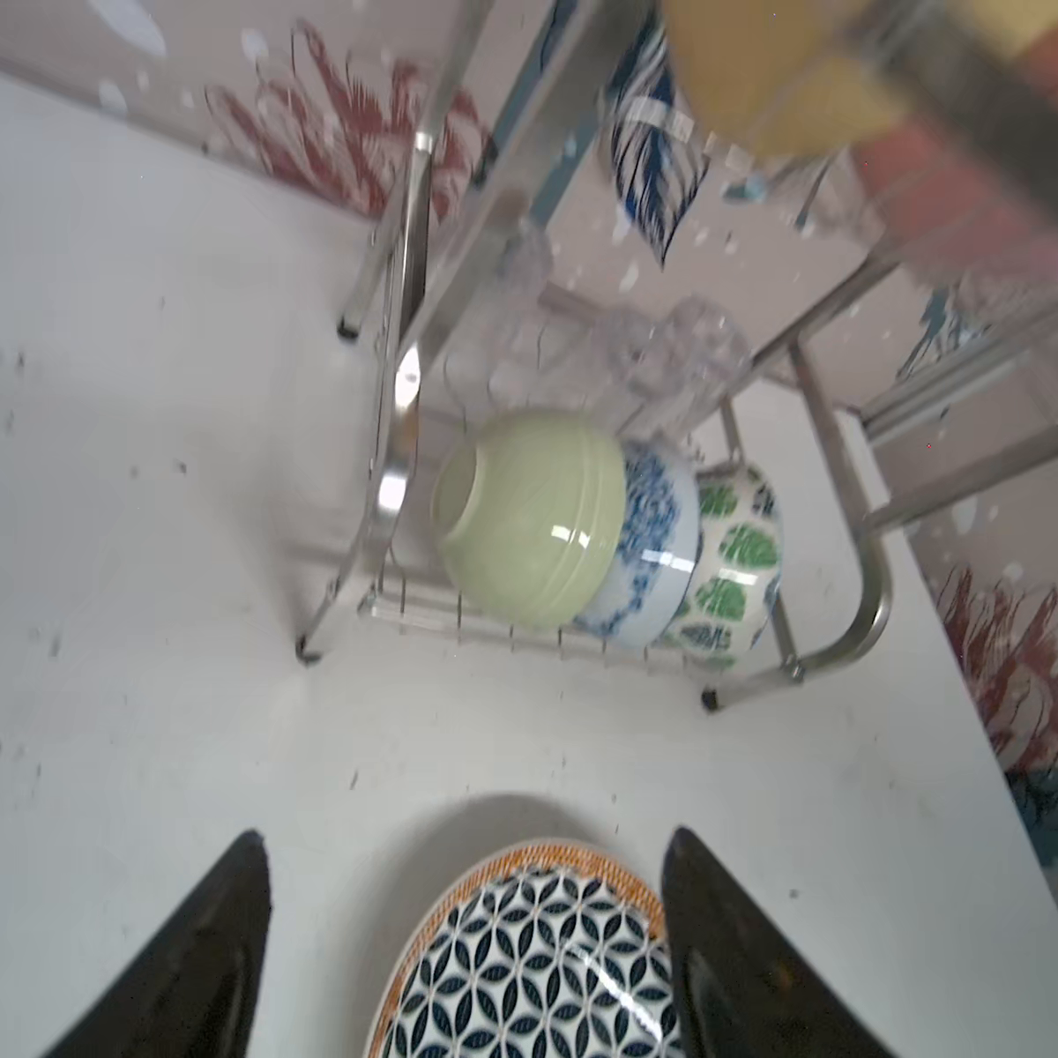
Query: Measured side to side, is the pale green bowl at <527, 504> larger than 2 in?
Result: Yes.
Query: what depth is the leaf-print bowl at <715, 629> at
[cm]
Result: 33.1 cm.
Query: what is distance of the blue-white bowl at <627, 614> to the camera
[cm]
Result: 30.7 cm.
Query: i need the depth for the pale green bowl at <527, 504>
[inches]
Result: 10.8 in.
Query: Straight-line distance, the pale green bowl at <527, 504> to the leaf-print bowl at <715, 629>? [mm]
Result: 140 mm.
